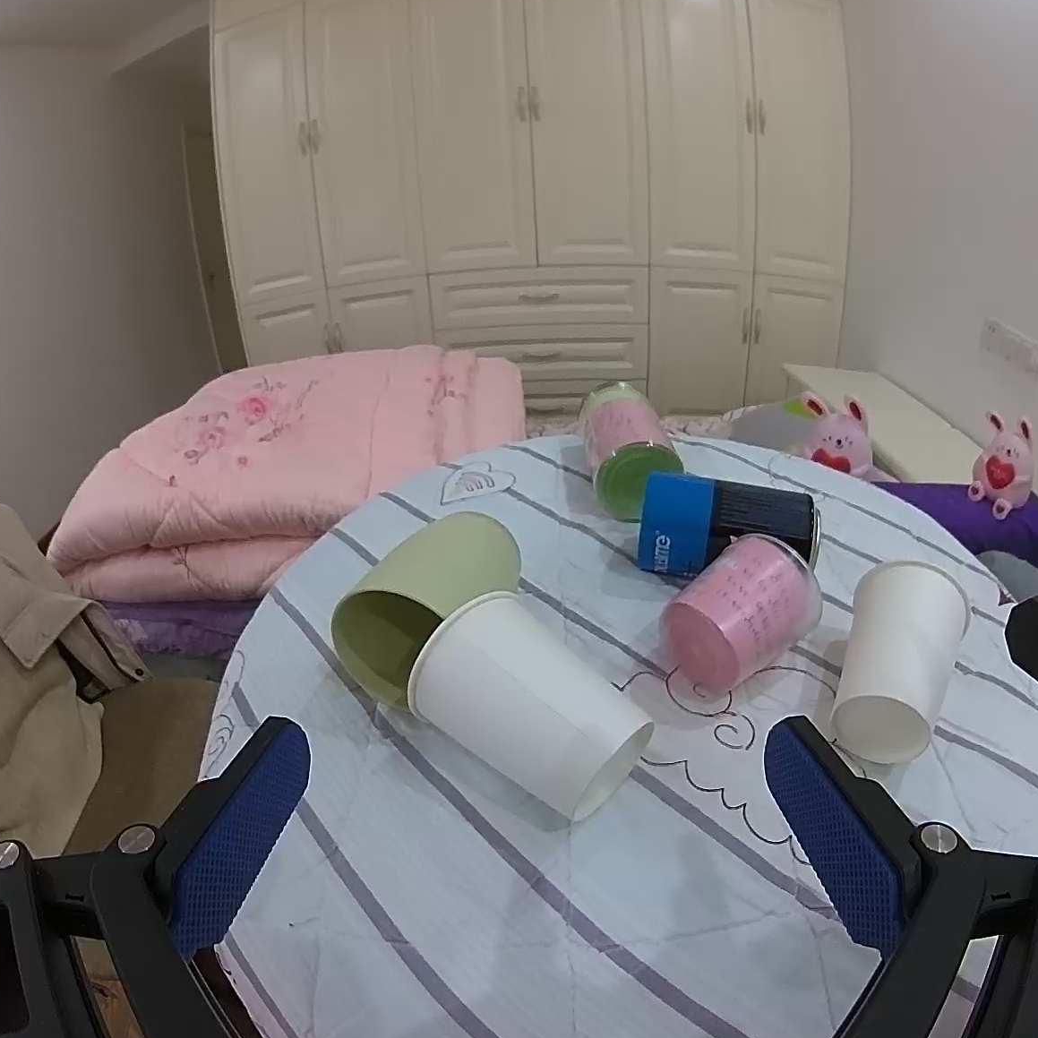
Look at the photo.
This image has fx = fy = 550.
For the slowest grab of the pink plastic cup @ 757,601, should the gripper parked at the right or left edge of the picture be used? left
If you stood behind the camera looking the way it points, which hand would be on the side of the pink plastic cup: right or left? right
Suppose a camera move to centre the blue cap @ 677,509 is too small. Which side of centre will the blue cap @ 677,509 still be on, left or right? right
